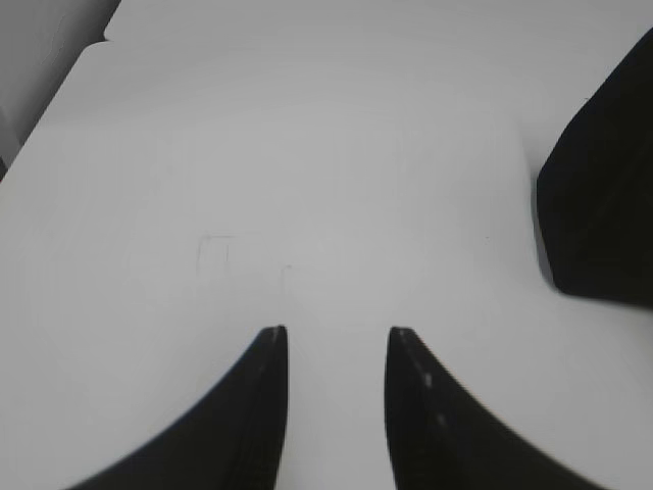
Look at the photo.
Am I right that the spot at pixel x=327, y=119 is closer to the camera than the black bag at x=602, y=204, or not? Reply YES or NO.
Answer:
NO
